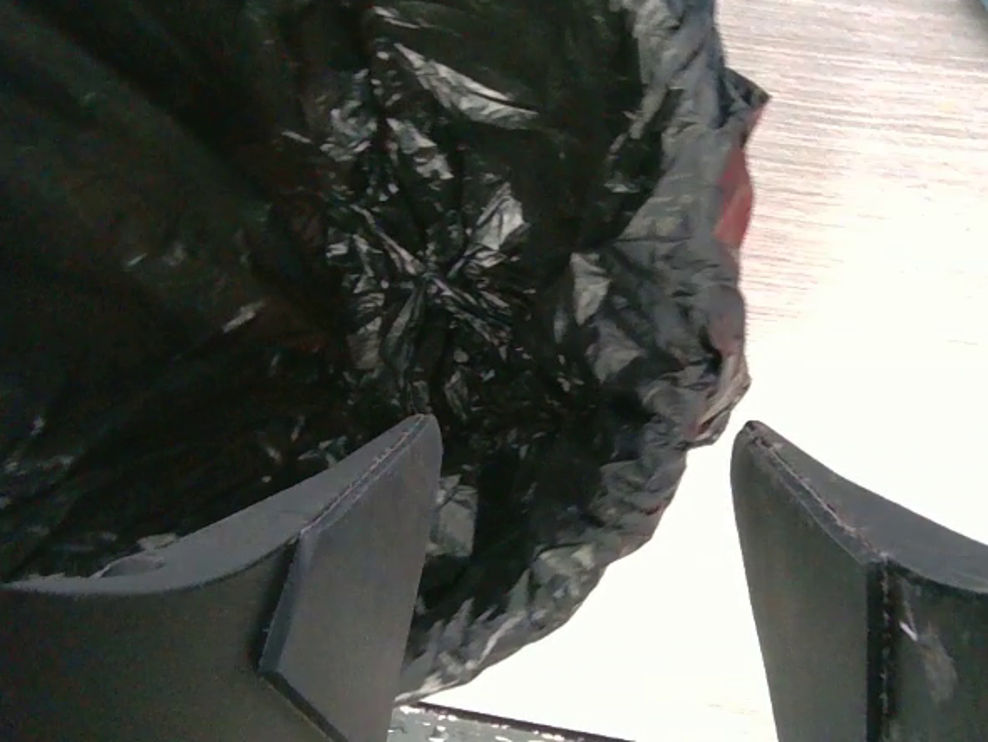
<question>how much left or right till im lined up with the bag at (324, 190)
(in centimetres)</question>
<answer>left 13.2</answer>
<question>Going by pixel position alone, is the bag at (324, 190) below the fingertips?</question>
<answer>no</answer>
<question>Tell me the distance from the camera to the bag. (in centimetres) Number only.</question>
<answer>36.3</answer>
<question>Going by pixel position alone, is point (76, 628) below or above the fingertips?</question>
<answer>below</answer>
